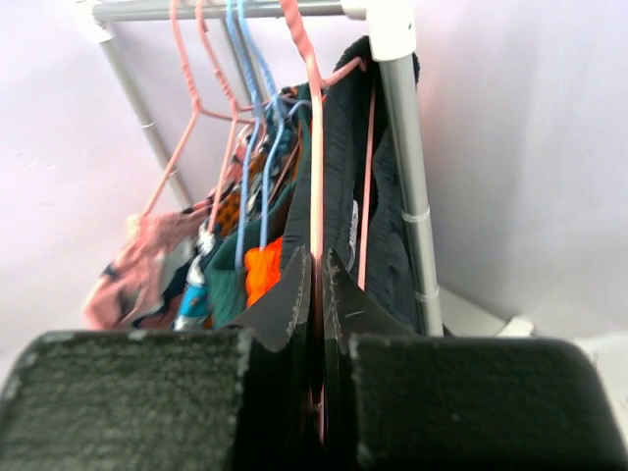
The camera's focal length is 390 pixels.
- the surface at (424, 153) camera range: 50 centimeters
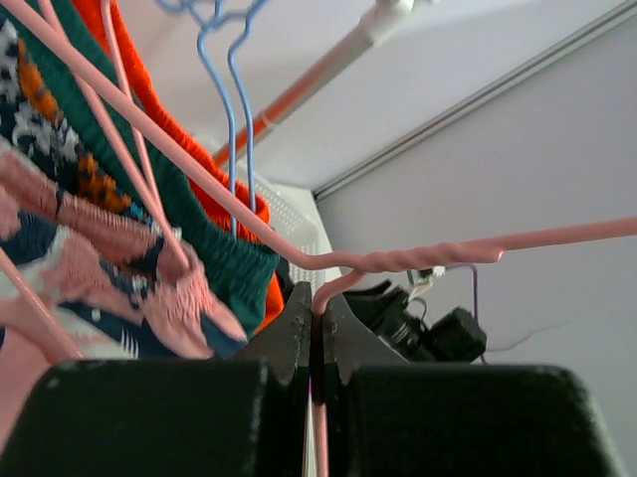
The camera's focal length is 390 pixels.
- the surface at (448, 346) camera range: 57 centimeters
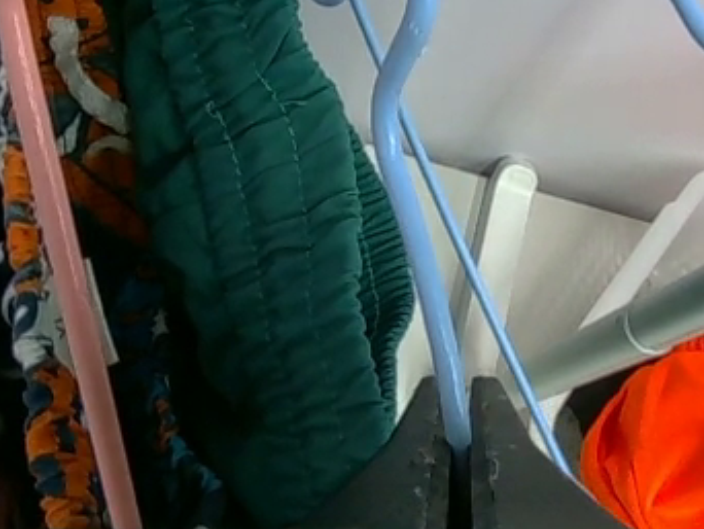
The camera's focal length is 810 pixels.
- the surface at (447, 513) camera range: 8 centimeters
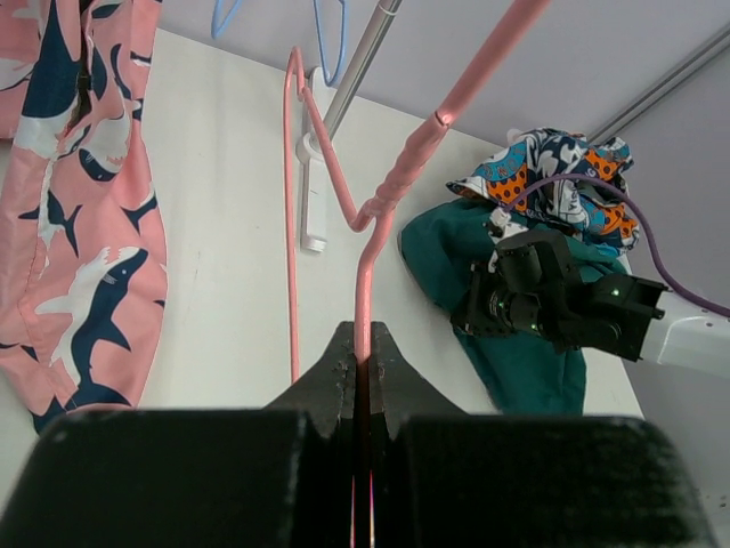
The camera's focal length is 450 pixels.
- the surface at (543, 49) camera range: 80 centimeters
